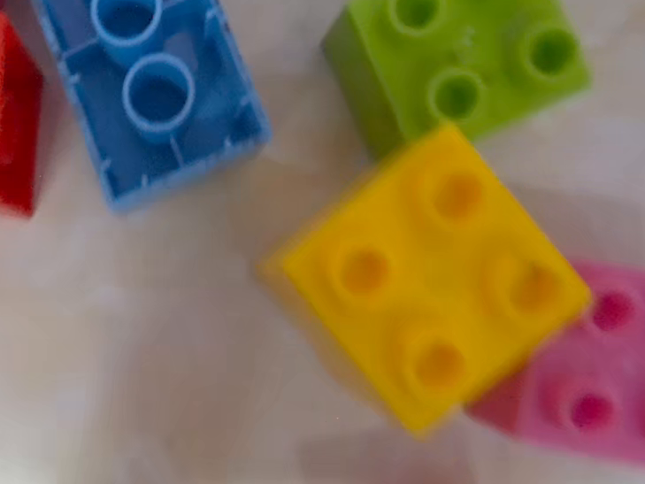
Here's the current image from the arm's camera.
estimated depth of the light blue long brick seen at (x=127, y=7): 4.4 in
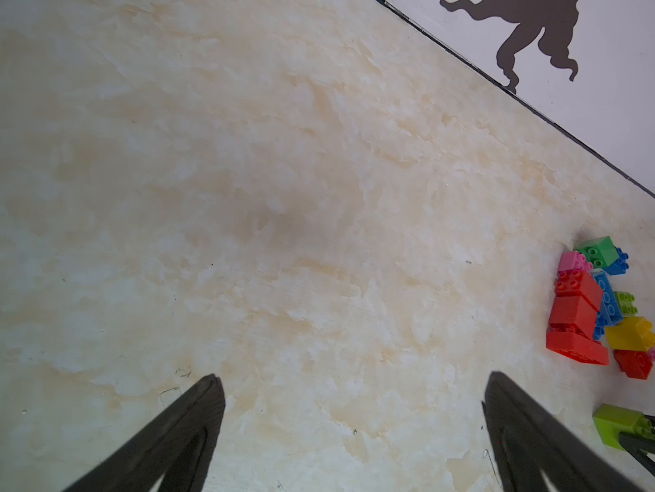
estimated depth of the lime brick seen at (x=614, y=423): 11.8 in
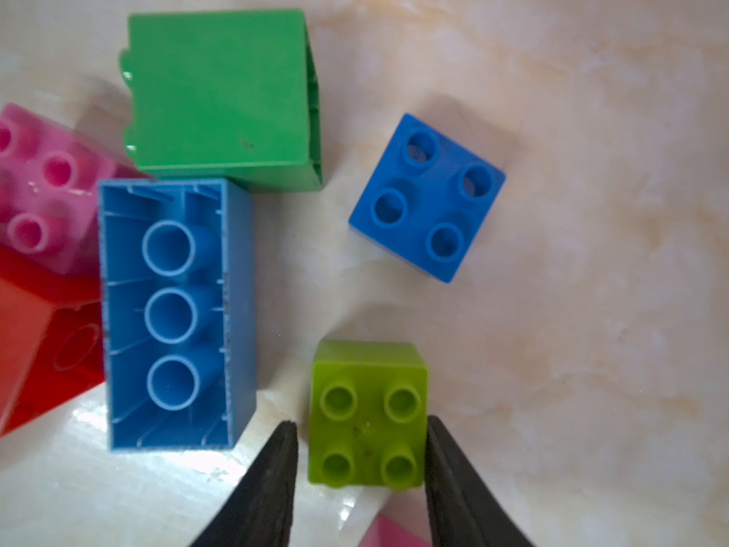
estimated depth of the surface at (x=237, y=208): 3.2 in
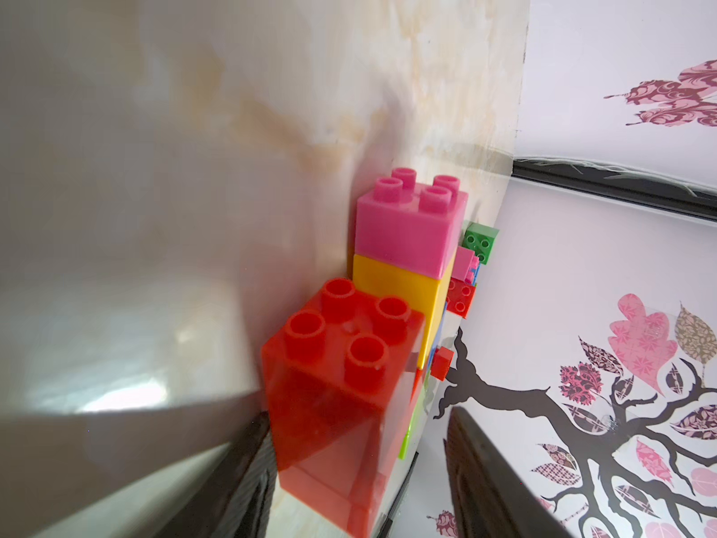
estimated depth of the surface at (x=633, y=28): 12.2 in
